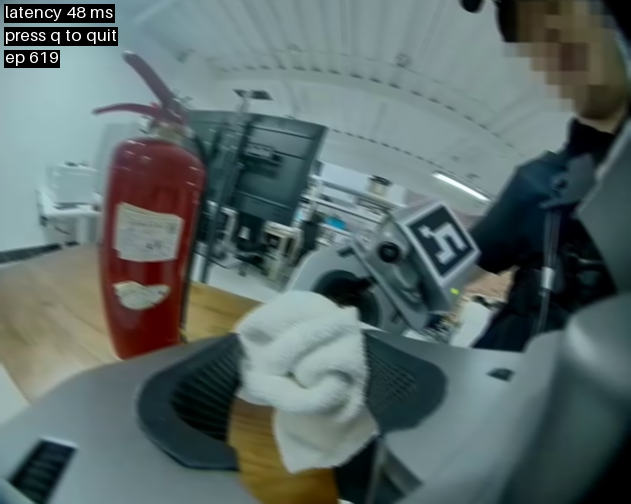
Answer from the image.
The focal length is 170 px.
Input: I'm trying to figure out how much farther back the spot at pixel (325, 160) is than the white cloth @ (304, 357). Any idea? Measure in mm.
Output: 3357 mm
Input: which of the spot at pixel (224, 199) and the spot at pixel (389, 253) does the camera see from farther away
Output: the spot at pixel (224, 199)
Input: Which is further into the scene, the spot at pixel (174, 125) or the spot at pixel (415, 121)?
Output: the spot at pixel (415, 121)
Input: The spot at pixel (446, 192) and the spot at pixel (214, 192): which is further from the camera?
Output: the spot at pixel (446, 192)
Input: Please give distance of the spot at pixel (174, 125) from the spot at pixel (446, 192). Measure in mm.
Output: 4535 mm
